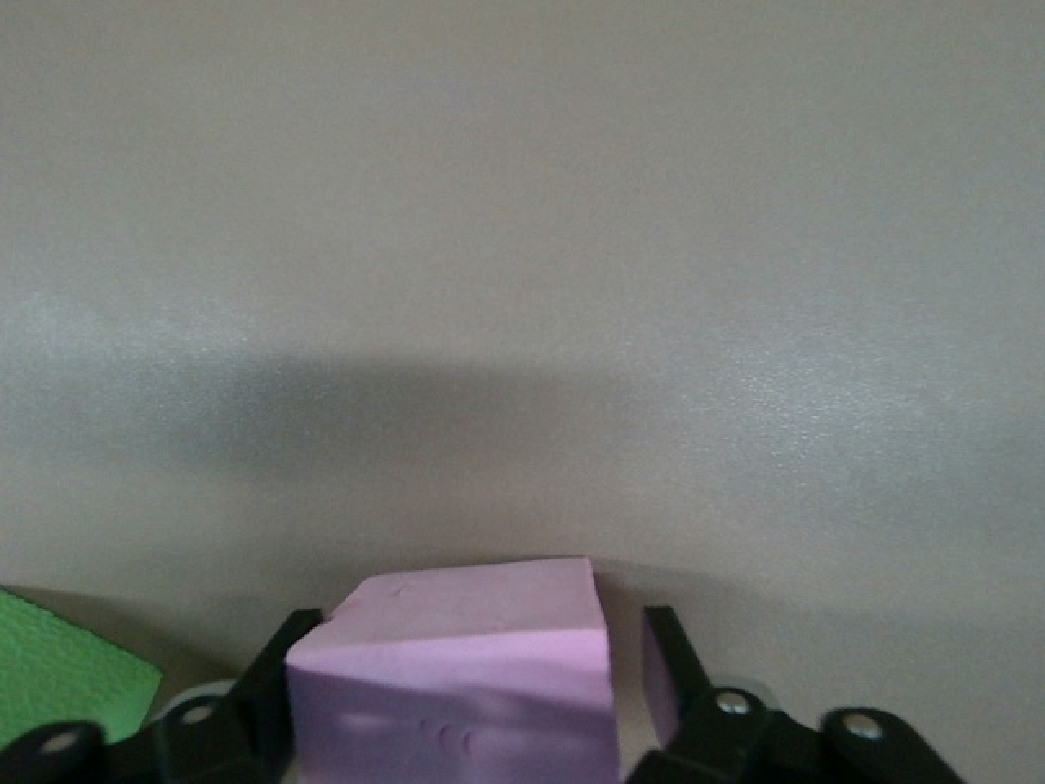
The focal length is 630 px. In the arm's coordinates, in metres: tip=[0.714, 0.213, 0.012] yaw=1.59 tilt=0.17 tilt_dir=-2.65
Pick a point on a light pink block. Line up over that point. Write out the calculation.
Light pink block: at (444, 677)
Going straight down, the gripper lands at: (484, 624)
Error right in the picture ≈ -0.002 m
Error up in the picture ≈ 0.005 m (measured parallel to the ground, though from here the point appears below the landing spot)
Picture right, in the arm's axes = (cos(yaw), sin(yaw)) = (cos(1.59), sin(1.59)) = (-0.019, 1.000)
Picture up, in the arm's axes = (-sin(yaw), cos(yaw)) = (-1.000, -0.019)
Move = error right * picture right + error up * picture up = -0.002 * (-0.019, 1.000) + 0.005 * (-1.000, -0.019) = (-0.005, -0.002) m
New position = tip + move = (0.714, 0.213) + (-0.005, -0.002) = (0.709, 0.211) m
Length of the move = sqrt((-0.005)^2 + (-0.002)^2) = 0.005 m
Already lined up (within 0.02 m)? 0.005 < 0.02, so yes
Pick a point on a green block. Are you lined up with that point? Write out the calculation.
Green block: at (62, 673)
Going straight down, the gripper lands at: (484, 624)
Error right in the picture ≈ -0.112 m
Error up in the picture ≈ -0.013 m
Picture right, in the arm's axes = (cos(yaw), sin(yaw)) = (cos(1.59), sin(1.59)) = (-0.019, 1.000)
Picture up, in the arm's axes = (-sin(yaw), cos(yaw)) = (-1.000, -0.019)
Move = error right * picture right + error up * picture up = -0.112 * (-0.019, 1.000) + (-0.013) * (-1.000, -0.019) = (0.015, -0.112) m
New position = tip + move = (0.714, 0.213) + (0.015, -0.112) = (0.729, 0.101) m
Length of the move = sqrt(0.015^2 + (-0.112)^2) = 0.113 m
Lined up (within 0.02 m)? 0.113 >= 0.02, so no
